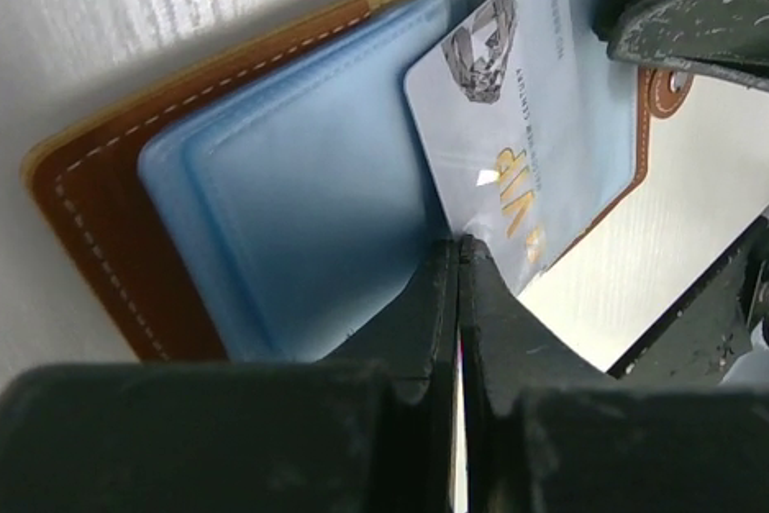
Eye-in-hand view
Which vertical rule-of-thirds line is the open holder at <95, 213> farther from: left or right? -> right
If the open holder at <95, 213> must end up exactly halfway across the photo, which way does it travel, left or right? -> right
